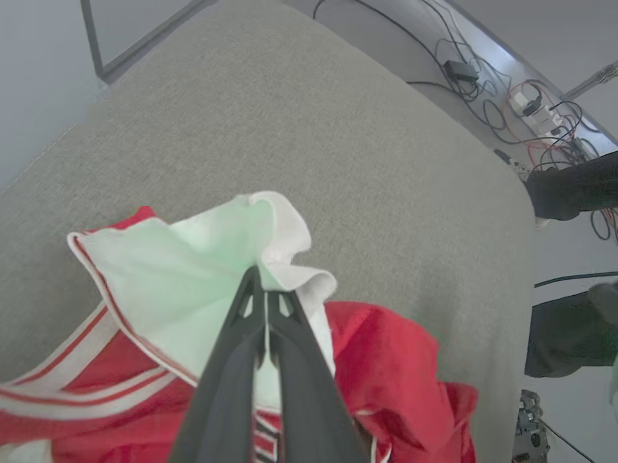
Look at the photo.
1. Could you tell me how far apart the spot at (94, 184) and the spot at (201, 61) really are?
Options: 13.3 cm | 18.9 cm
18.9 cm
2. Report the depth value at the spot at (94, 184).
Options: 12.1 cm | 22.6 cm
22.6 cm
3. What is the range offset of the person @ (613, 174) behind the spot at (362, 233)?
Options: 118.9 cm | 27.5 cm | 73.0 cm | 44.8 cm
44.8 cm
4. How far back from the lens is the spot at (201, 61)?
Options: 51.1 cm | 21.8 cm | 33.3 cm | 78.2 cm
33.3 cm
